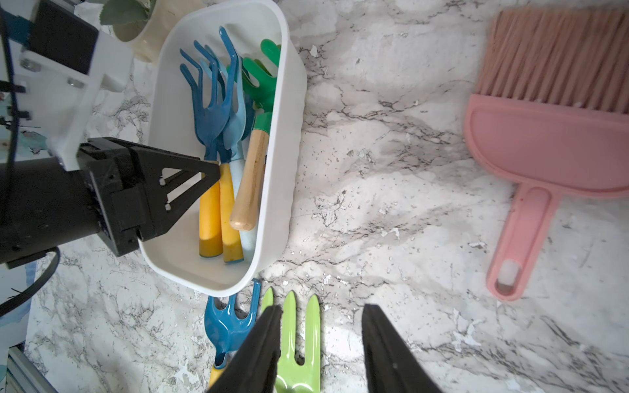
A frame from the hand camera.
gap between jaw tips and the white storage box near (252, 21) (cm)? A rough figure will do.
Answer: I'd put it at 24 cm.
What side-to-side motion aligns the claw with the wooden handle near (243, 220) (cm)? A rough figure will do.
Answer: About 6 cm to the left, I think.
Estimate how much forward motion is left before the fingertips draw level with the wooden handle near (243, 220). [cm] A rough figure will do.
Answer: Estimated 9 cm.
